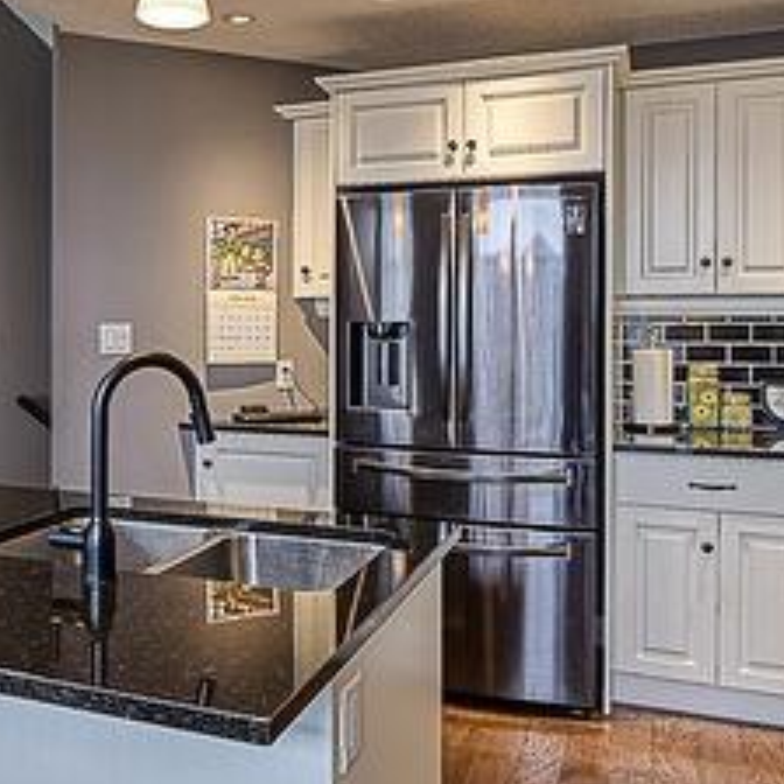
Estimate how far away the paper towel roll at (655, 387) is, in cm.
358.6
